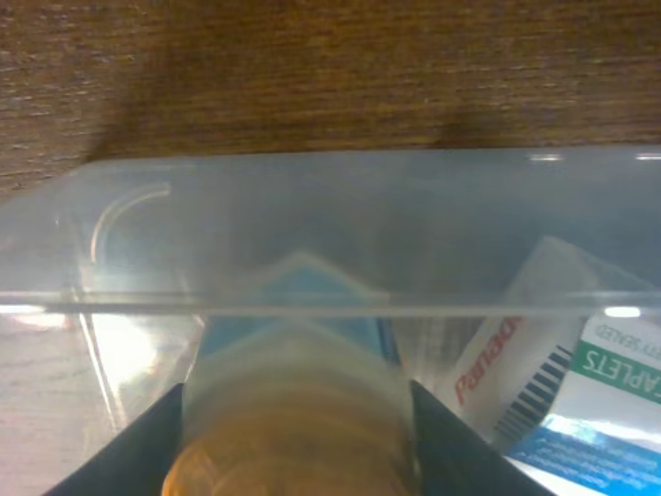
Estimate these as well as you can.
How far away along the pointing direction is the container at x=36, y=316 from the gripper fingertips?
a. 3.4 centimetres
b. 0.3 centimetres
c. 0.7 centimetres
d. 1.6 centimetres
a. 3.4 centimetres
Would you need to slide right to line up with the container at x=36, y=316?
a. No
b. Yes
a. No
